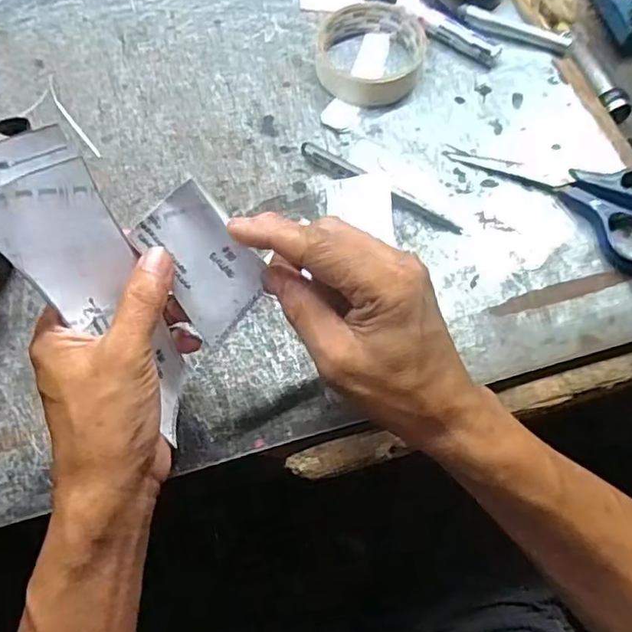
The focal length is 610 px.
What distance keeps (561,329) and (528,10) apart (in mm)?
302

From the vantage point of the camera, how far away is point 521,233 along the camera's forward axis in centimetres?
44.3

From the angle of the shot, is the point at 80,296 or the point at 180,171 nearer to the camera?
the point at 80,296

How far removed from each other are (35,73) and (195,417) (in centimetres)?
31.4

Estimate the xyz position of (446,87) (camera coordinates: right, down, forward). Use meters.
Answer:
(0.102, -0.176, 0.509)

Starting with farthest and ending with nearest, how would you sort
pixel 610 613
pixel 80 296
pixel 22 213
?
pixel 610 613 > pixel 80 296 > pixel 22 213

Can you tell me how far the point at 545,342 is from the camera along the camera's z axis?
40.1cm

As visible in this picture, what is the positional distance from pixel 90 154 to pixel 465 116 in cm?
28.6

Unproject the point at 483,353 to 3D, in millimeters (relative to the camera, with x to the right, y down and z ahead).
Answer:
(108, 26, 398)

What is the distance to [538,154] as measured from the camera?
0.475 metres

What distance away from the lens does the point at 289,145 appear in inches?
18.77

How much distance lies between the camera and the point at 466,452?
0.296m

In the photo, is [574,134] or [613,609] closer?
[613,609]

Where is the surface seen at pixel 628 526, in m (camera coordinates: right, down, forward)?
(0.162, 0.111, 0.312)

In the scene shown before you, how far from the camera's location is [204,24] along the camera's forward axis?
52.8 centimetres

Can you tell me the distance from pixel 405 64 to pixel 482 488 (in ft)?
1.168

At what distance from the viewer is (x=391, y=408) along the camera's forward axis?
0.292 metres

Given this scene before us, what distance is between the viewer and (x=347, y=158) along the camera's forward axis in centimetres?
47.2

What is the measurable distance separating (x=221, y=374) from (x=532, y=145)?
0.956ft

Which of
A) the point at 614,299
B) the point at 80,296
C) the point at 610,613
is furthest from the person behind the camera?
the point at 614,299

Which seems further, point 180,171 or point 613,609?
point 180,171

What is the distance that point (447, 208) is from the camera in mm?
452

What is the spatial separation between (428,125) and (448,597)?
1.251ft
